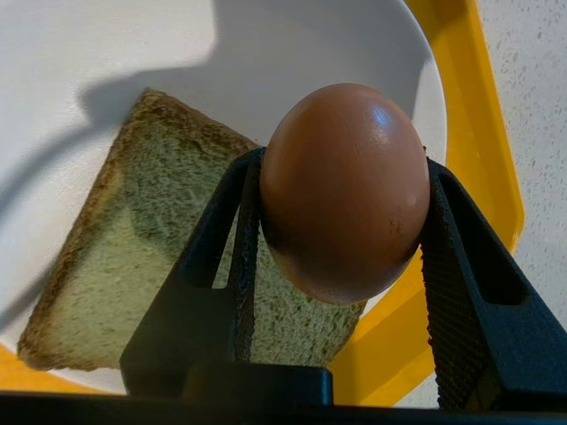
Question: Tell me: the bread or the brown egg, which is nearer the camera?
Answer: brown egg

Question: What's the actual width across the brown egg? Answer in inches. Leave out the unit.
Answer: 1.5

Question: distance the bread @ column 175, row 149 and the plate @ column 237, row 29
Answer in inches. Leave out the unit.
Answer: 1.8

